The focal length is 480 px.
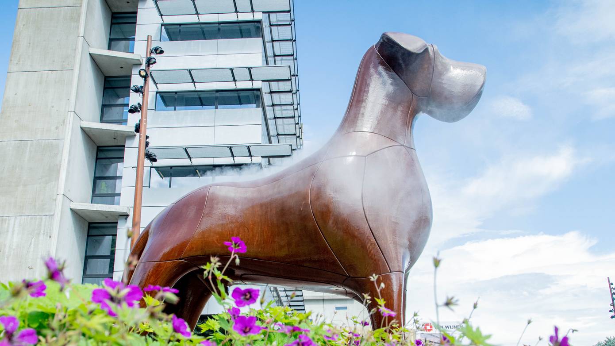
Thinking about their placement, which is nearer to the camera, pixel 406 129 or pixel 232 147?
pixel 406 129

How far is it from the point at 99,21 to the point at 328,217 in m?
20.5

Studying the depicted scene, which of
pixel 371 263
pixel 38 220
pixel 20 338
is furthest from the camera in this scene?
pixel 38 220

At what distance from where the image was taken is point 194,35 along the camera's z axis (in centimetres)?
2000

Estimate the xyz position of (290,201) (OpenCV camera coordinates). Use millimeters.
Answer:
(-111, 190, 3166)

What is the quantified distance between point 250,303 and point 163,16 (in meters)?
20.5

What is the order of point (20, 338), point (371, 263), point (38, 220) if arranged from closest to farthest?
point (20, 338) < point (371, 263) < point (38, 220)

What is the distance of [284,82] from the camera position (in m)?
19.9

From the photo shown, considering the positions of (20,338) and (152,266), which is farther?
(152,266)

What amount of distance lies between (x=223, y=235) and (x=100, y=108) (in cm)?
1929

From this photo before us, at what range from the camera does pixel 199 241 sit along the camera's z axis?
3234 mm

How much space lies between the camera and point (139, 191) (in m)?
9.78

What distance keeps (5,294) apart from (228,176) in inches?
106

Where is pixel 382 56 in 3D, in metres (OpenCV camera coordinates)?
(0.55, -0.84, 3.45)

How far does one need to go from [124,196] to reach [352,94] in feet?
53.0

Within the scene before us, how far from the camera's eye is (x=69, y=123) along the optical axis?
17.5 m

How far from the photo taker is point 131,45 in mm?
21297

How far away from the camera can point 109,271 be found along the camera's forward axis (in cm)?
1812

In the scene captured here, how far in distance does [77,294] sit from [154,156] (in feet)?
42.8

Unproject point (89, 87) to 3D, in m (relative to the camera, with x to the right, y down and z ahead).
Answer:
(-8.78, -3.43, 19.11)

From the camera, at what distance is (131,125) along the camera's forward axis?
62.2 feet

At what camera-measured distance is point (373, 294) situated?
2.88m

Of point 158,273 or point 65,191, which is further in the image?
point 65,191
